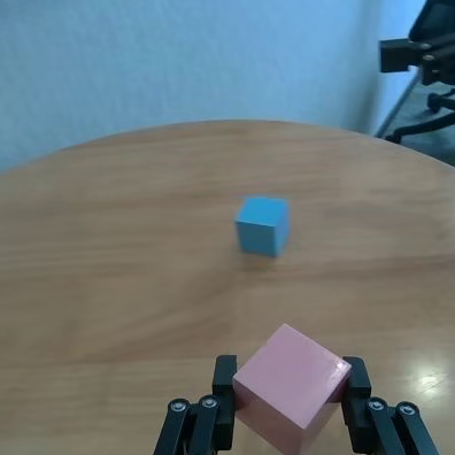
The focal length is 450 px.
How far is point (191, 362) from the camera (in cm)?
27.3
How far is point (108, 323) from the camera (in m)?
0.30
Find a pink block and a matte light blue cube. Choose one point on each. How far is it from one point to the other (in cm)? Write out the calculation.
Pink block: pixel (287, 386), depth ≈ 15.7 cm
Matte light blue cube: pixel (262, 220), depth ≈ 31.7 cm
Offset across the image ≈ 7.2 cm
Depth offset = 31.7 - 15.7 = 16.0 cm
Distance = √(offset across the image² + depth offset²) = √(7.2² + 16.0²) = 17.5 cm
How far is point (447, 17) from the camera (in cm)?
136.5
